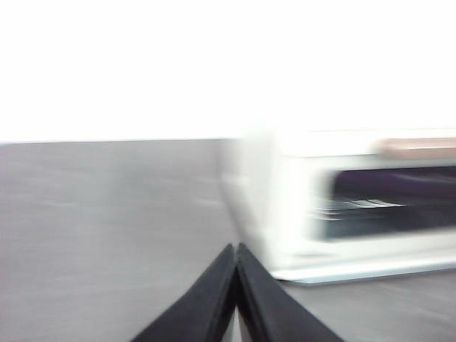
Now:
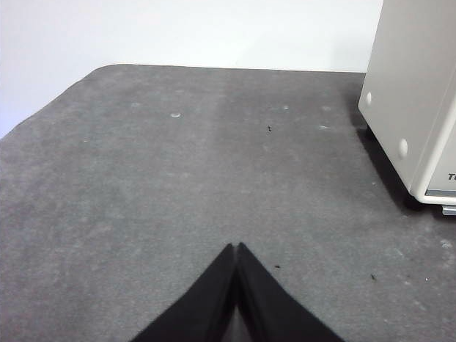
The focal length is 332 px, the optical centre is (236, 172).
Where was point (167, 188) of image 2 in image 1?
[52, 297]
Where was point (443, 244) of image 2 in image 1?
hidden
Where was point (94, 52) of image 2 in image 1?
out of view
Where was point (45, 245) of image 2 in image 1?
out of view
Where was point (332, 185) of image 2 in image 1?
hidden
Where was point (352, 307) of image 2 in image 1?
out of view
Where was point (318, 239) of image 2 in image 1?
hidden
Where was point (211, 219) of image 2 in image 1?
[98, 326]
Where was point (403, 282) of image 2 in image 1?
out of view
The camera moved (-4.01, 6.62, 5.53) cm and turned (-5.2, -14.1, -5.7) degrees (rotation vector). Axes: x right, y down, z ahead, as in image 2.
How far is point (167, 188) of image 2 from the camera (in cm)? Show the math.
Same point in image 1: (52, 297)
Lens distortion: small
Without the rotation = (52, 297) rotated by (5.2, 14.1, 5.7) degrees = (142, 241)
Disparity in y = 241 − 188 = 53 px
Pixels from centre = 241 − 172 = 69 px
Depth = (focal length × move down − pixels from centre × move ahead) ÷ disparity = (332 × 6.62 − 69 × 5.53) ÷ 53 = (2197.84 − 381.57) ÷ 53 = 1816.27 ÷ 53 = 34.3 cm
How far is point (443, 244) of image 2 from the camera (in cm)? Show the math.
Same point in image 1: hidden, so can't triangulate
Depth ≈ 29.2 cm
